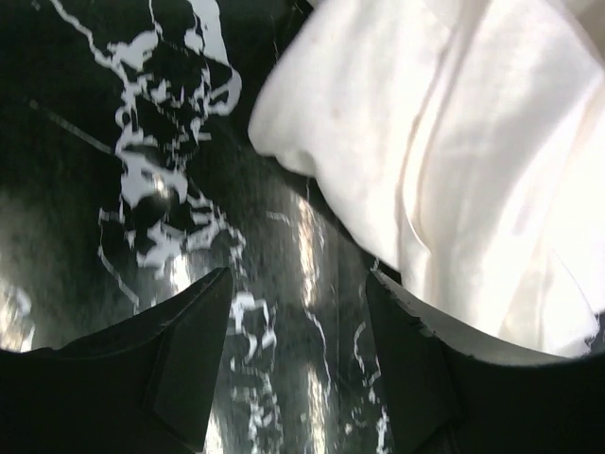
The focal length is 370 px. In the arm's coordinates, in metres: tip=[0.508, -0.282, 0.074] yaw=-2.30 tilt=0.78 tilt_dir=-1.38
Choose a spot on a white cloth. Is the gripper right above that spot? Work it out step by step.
White cloth: at (444, 120)
Spot straight below the gripper: (249, 244)
Error right in the image ≈ 0.090 m
Error up in the image ≈ 0.063 m
Image right, in the arm's axes = (cos(yaw), sin(yaw)) = (cos(-2.30), sin(-2.30)) = (-0.666, -0.746)
Image up, in the arm's axes = (-sin(yaw), cos(yaw)) = (0.746, -0.666)
Move = error right * image right + error up * image up = 0.090 * (-0.666, -0.746) + 0.063 * (0.746, -0.666) = (-0.013, -0.109) m
Goal = tip + move = (0.508, -0.282) + (-0.013, -0.109) = (0.495, -0.391) m
Length of the move = sqrt((-0.013)^2 + (-0.109)^2) = 0.110 m
Lined up (within 0.02 m)? 0.110 >= 0.02, so no
